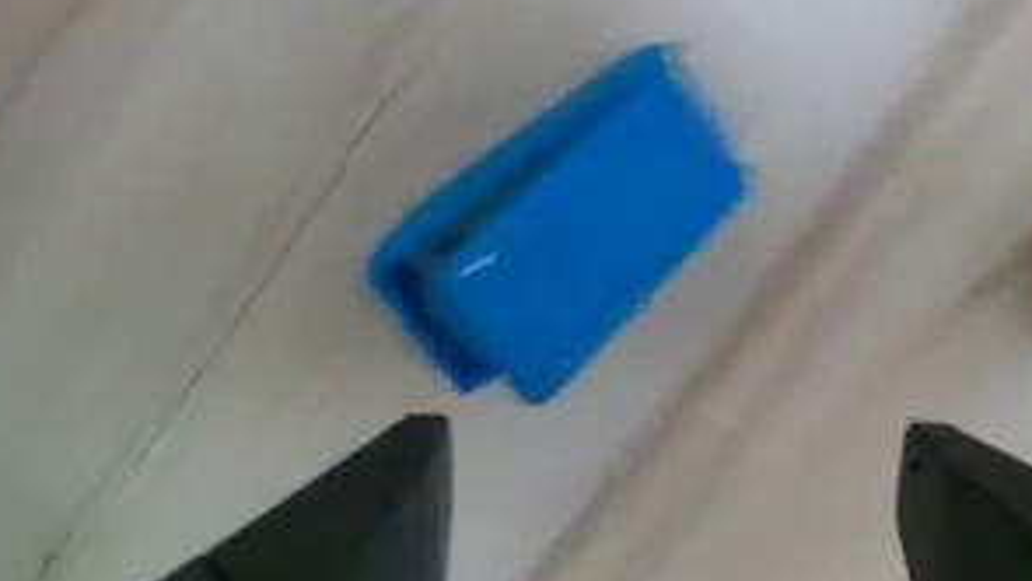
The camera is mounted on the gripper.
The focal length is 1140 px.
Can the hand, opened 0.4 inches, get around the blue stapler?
no
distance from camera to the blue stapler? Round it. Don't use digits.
four inches
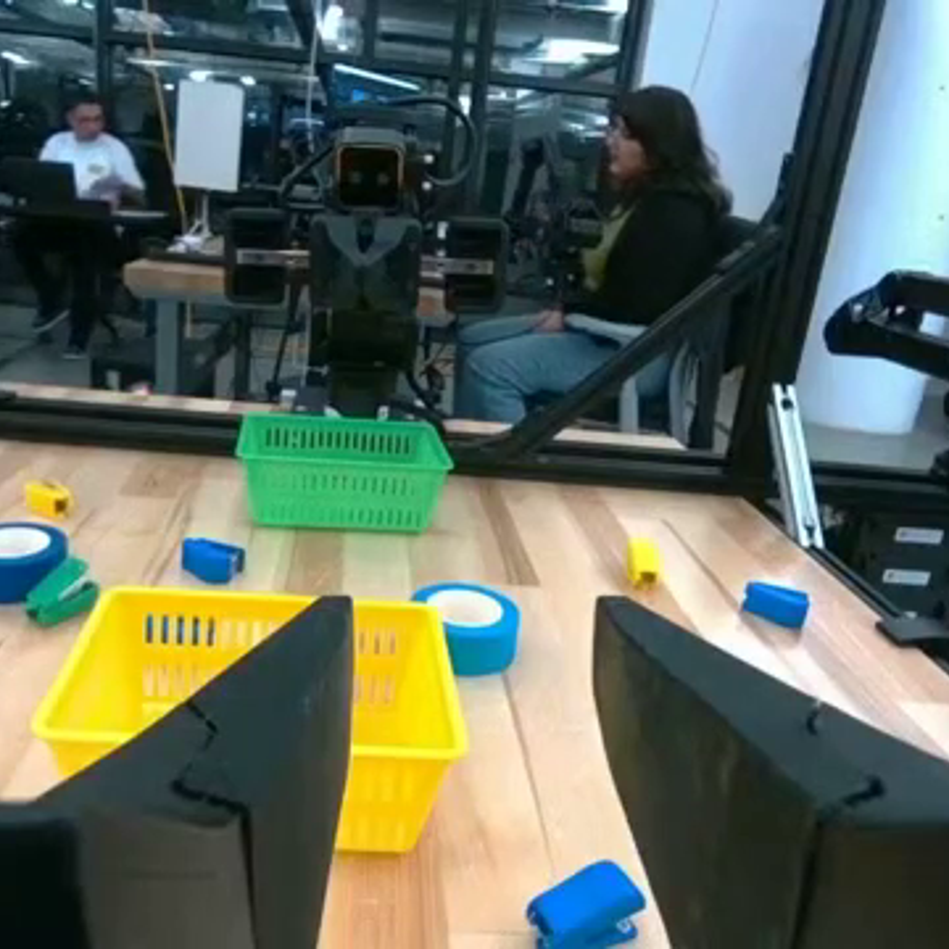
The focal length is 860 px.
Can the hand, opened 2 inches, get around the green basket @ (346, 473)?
no
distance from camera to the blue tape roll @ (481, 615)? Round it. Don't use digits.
nineteen inches
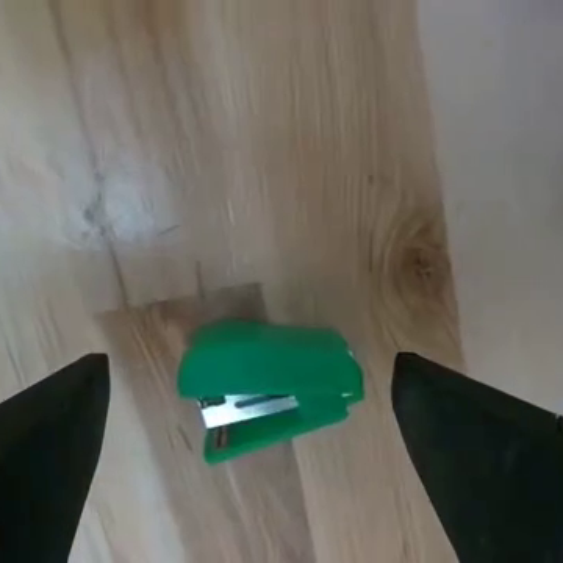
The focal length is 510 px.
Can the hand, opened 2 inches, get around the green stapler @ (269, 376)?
yes
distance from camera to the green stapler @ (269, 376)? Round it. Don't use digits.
four inches
